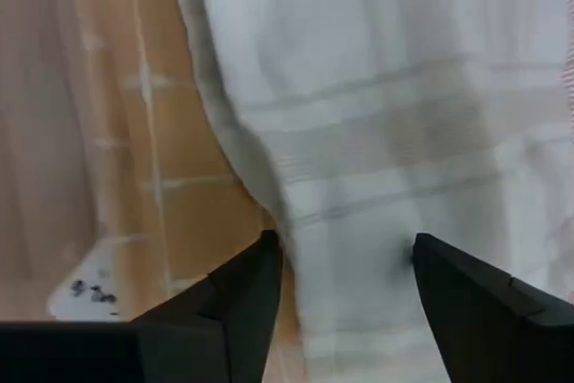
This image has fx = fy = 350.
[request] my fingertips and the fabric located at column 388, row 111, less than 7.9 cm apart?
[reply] yes
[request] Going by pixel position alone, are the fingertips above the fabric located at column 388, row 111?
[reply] no
